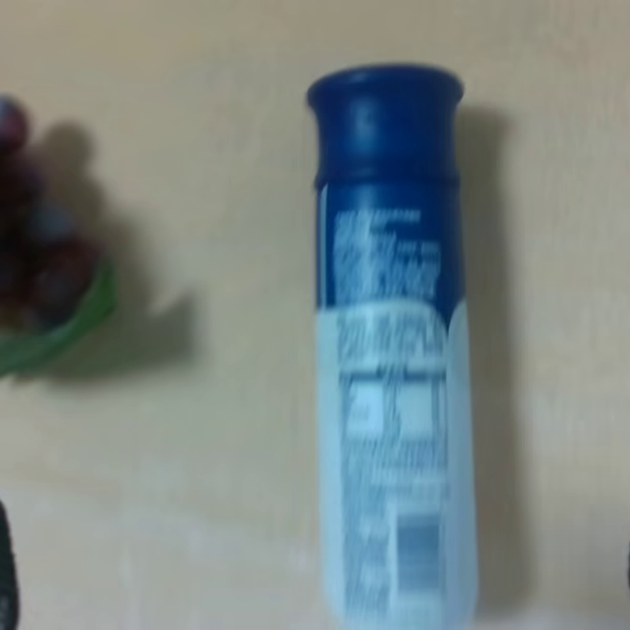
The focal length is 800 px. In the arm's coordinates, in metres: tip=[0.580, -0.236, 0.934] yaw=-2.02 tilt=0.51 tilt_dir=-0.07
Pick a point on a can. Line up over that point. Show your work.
Can: pixel (393, 347)
Where the gripper would land: (365, 445)
Offset right in the picture ≈ 0.008 m
Offset up in the picture ≈ 0.029 m
Picture right, in the arm's axes = (cos(yaw), sin(yaw)) = (cos(-2.02), sin(-2.02)) = (-0.434, -0.901)
Picture up, in the arm's axes = (-sin(yaw), cos(yaw)) = (0.901, -0.434)
Move = offset right × picture right + offset up × picture up = 0.008 × (-0.434, -0.901) + 0.029 × (0.901, -0.434) = (0.023, -0.020) m
Goal = tip + move = (0.580, -0.236) + (0.023, -0.020) = (0.603, -0.256) m
Distance to move = √(0.023² + (-0.020)²) = 0.030 m
Already lined up (within 0.02 m)? 0.030 ≥ 0.02, so no
